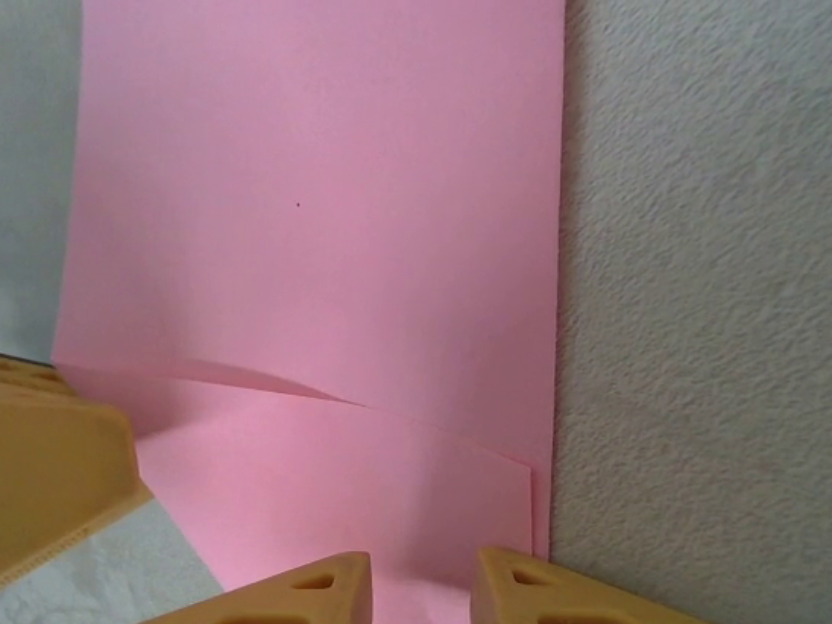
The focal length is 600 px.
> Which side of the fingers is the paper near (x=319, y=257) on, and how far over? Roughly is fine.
About 2 centimetres left.
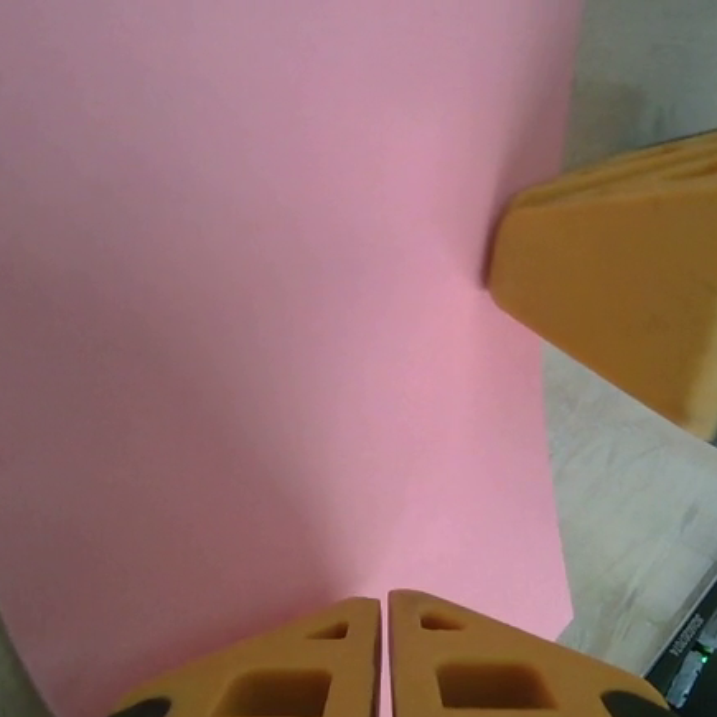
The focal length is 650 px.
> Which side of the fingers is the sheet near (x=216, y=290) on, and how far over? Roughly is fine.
About 2 centimetres left.
